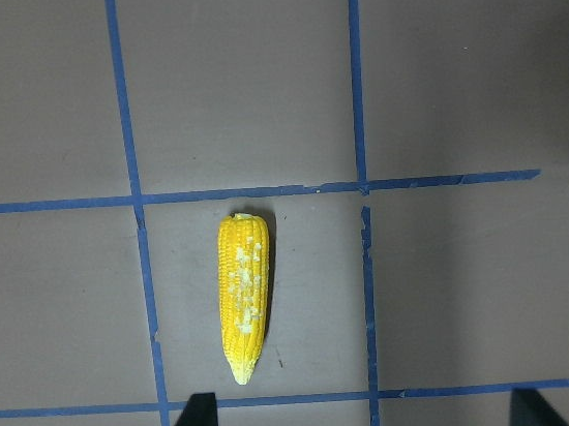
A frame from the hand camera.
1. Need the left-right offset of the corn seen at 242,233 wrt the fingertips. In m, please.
Left by 0.093 m
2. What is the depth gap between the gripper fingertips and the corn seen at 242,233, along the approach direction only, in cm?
About 31.1 cm
